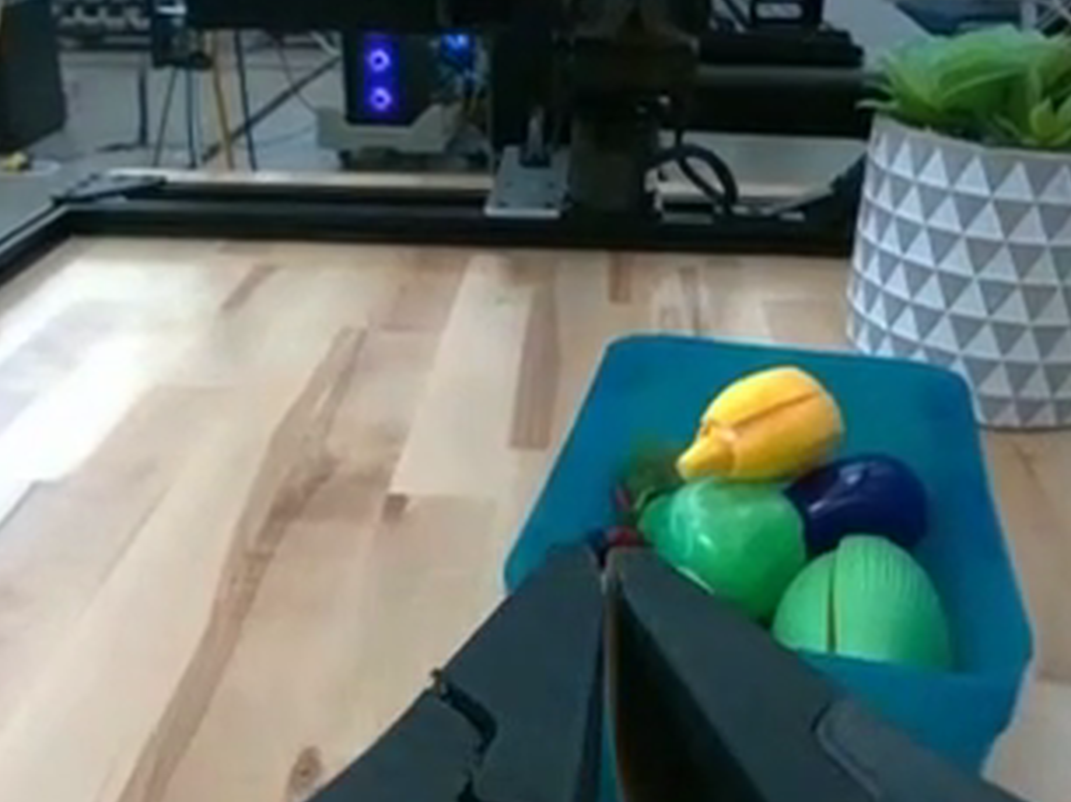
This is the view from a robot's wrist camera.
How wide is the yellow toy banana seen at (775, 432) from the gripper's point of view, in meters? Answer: 0.05 m
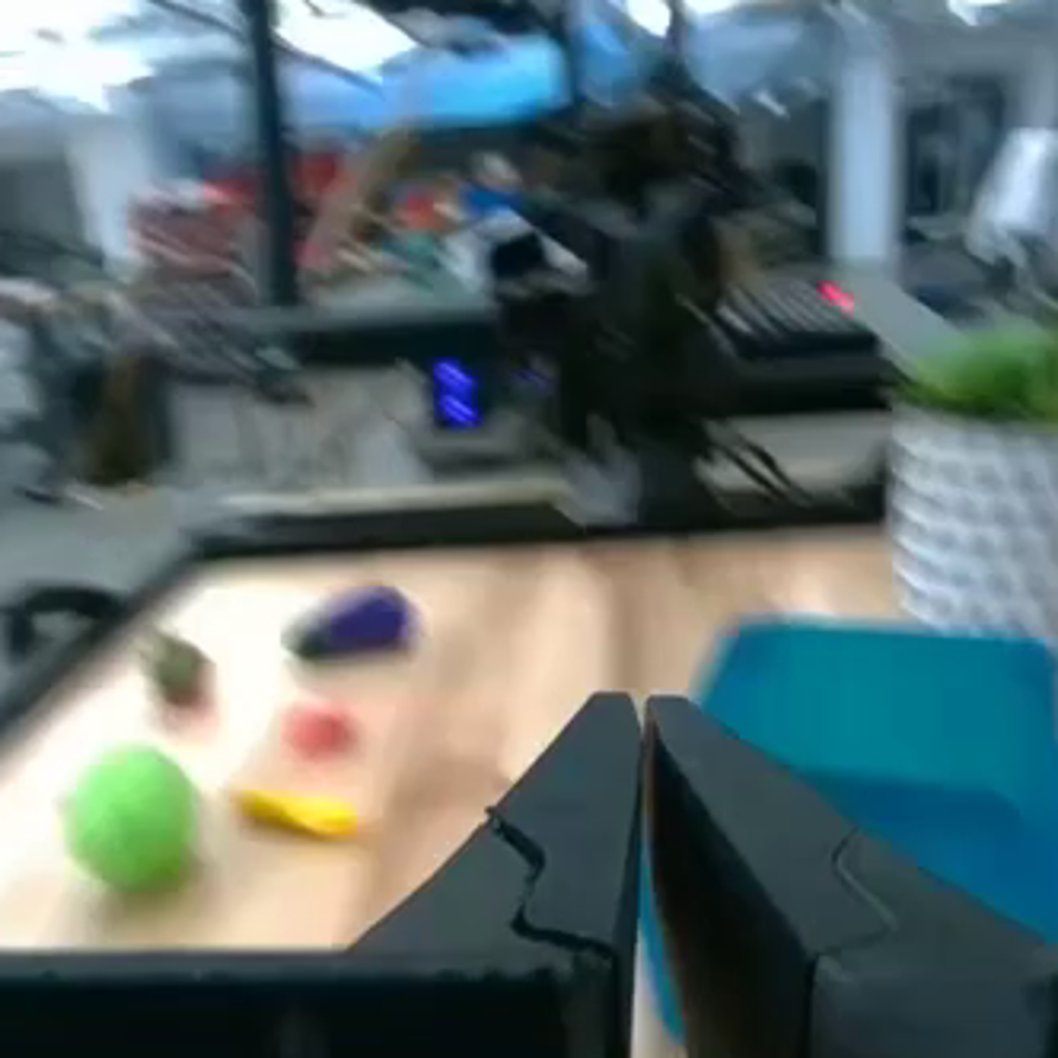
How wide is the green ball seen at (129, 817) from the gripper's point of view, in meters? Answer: 0.05 m
